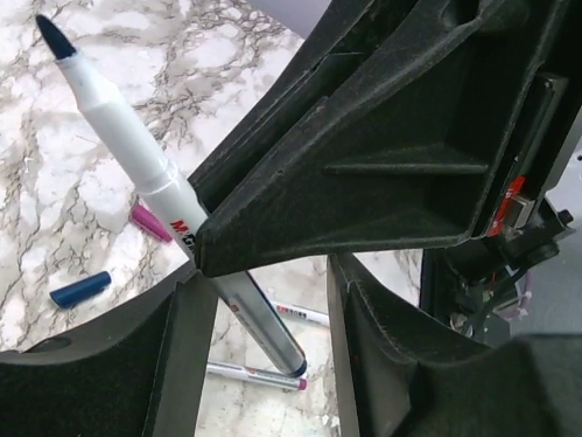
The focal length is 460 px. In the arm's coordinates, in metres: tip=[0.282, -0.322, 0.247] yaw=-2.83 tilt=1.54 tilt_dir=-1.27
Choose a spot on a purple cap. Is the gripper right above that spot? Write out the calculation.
Purple cap: pixel (145, 222)
Spot straight below the gripper: (271, 259)
Offset right in the image ≈ -0.024 m
Offset up in the image ≈ 0.148 m
Image right, in the arm's axes = (cos(yaw), sin(yaw)) = (cos(-2.83), sin(-2.83)) = (-0.952, -0.307)
Image up, in the arm's axes = (-sin(yaw), cos(yaw)) = (0.307, -0.952)
Move = offset right * image right + offset up * image up = -0.024 * (-0.952, -0.307) + 0.148 * (0.307, -0.952) = (0.068, -0.134) m
New position = tip + move = (0.282, -0.322) + (0.068, -0.134) = (0.350, -0.456) m
Length of the move = sqrt(0.068^2 + (-0.134)^2) = 0.150 m
Lined up (within 0.02 m)? 0.150 >= 0.02, so no
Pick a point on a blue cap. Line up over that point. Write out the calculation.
Blue cap: pixel (72, 295)
Spot straight below the gripper: (271, 259)
Offset right in the image ≈ -0.061 m
Offset up in the image ≈ 0.073 m (measured parallel to the ground, though from here the point appears below the landing spot)
Image right, in the arm's axes = (cos(yaw), sin(yaw)) = (cos(-2.83), sin(-2.83)) = (-0.952, -0.307)
Image up, in the arm's axes = (-sin(yaw), cos(yaw)) = (0.307, -0.952)
Move = offset right * image right + offset up * image up = -0.061 * (-0.952, -0.307) + 0.073 * (0.307, -0.952) = (0.080, -0.051) m
New position = tip + move = (0.282, -0.322) + (0.080, -0.051) = (0.362, -0.373) m
Length of the move = sqrt(0.080^2 + (-0.051)^2) = 0.095 m
Lined up to begin with (within 0.02 m)? 0.095 >= 0.02, so no
